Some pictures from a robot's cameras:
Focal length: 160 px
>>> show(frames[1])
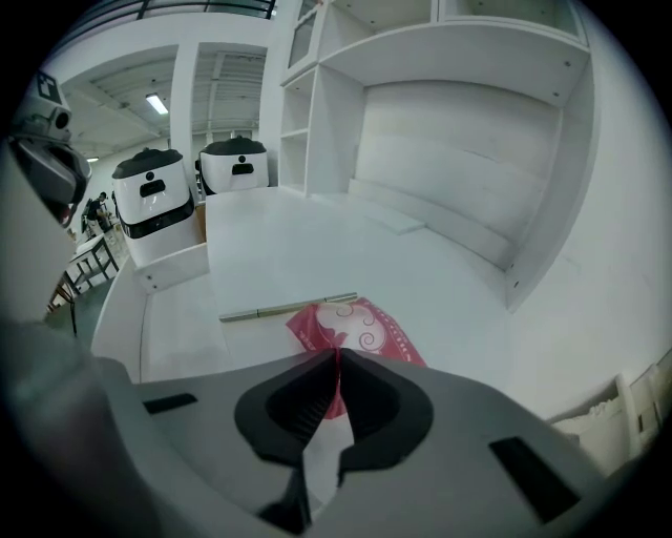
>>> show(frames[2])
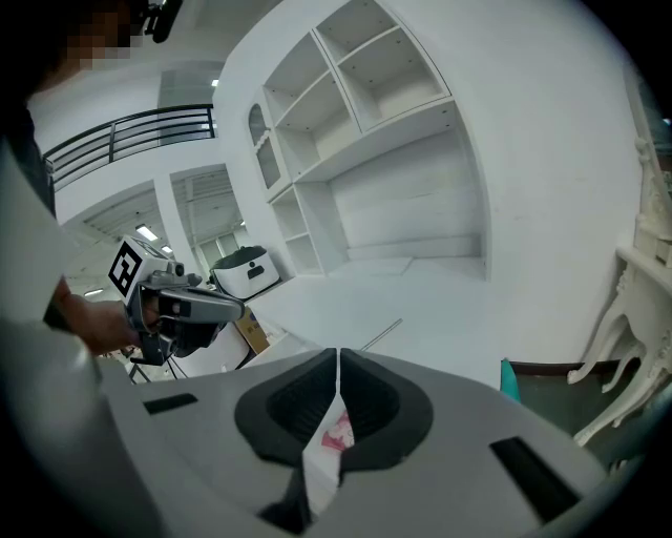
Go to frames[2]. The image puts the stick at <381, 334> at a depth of 34.3 cm.
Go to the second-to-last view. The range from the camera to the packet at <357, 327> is 12.8 cm.
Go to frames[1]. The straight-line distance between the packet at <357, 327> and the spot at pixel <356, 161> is 73.8 cm.
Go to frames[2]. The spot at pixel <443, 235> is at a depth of 59.5 cm.
